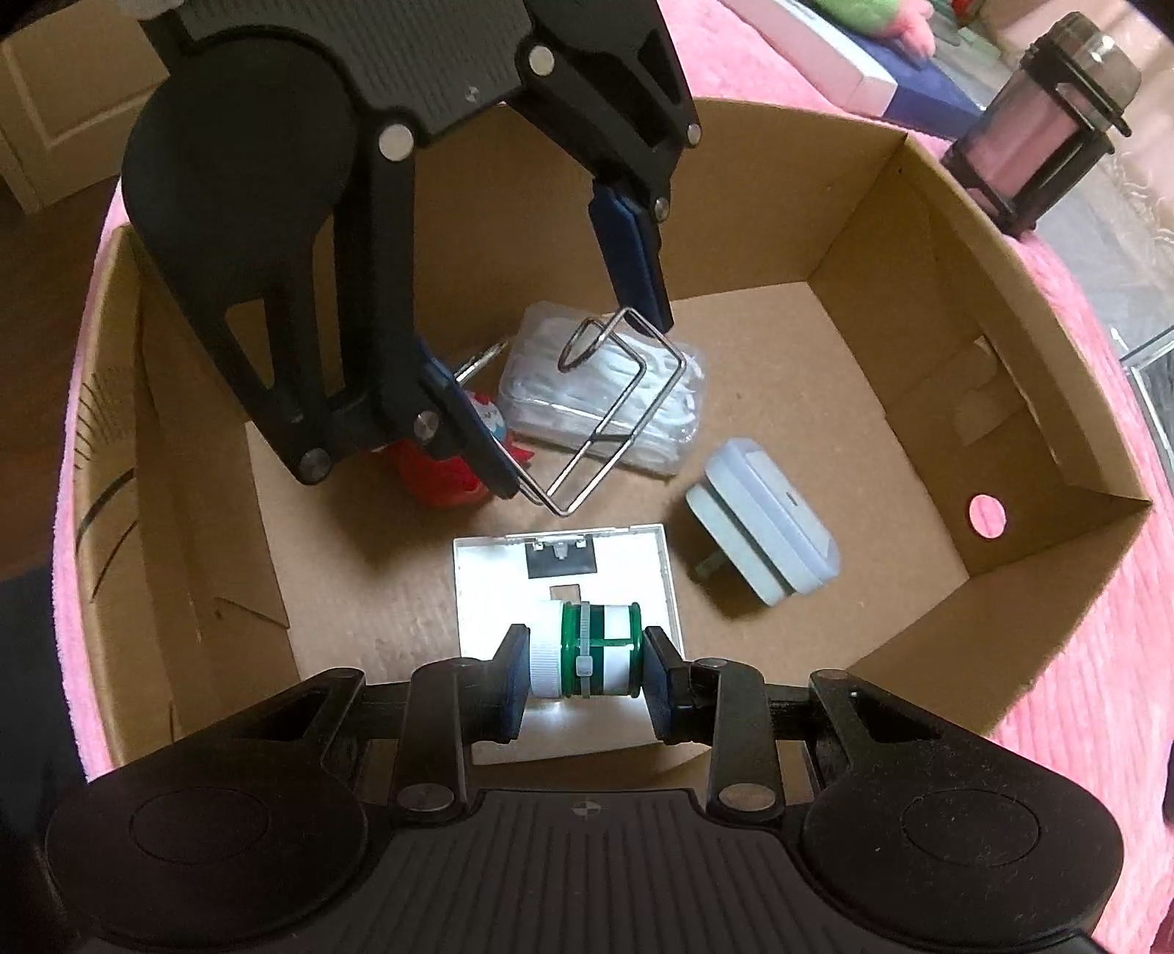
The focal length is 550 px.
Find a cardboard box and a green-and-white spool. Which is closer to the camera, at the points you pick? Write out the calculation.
Cardboard box: pixel (874, 332), depth ≈ 24.9 cm
Green-and-white spool: pixel (585, 650), depth ≈ 12.4 cm
Comparison: 12.4 < 24.9
Closer: green-and-white spool
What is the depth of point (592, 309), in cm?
24.9
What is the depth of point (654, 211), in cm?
13.8
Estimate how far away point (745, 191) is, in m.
0.209
